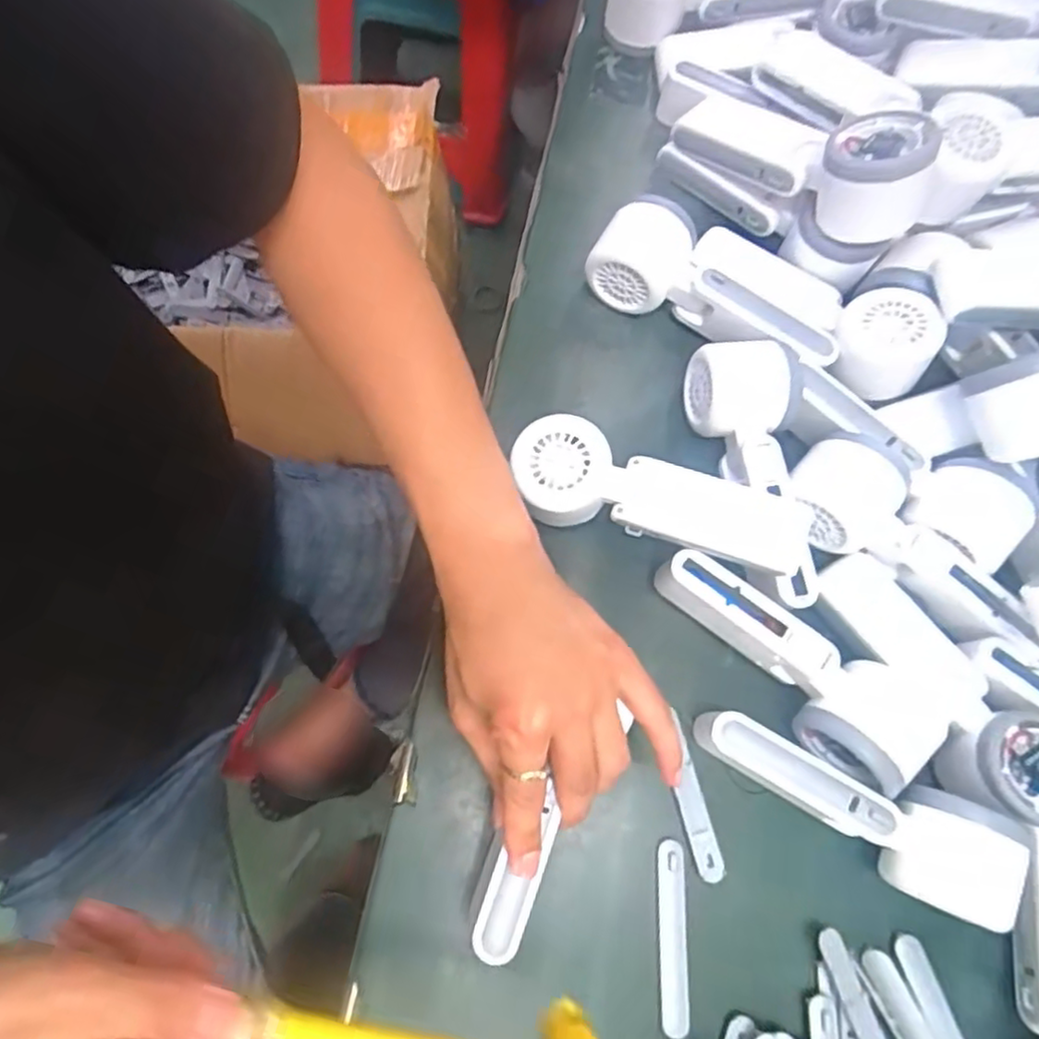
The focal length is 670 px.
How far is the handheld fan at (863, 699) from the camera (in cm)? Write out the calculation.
Edge pixels: (654, 588), (936, 754)
Real size ≈ 18.6 cm
Apparent size = sqrt((936 - 654)^2 + (754 - 588)^2) = 327 px
Depth = focal length * real size / apparent size = 670 * 18.6 / 327 = 38.1 cm
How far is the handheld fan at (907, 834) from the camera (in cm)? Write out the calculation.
Edge pixels: (694, 739), (1026, 881)
Real size ≈ 19.4 cm
Apparent size = sqrt((1026 - 694)^2 + (881 - 739)^2) = 361 px
Depth = focal length * real size / apparent size = 670 * 19.4 / 361 = 36.0 cm
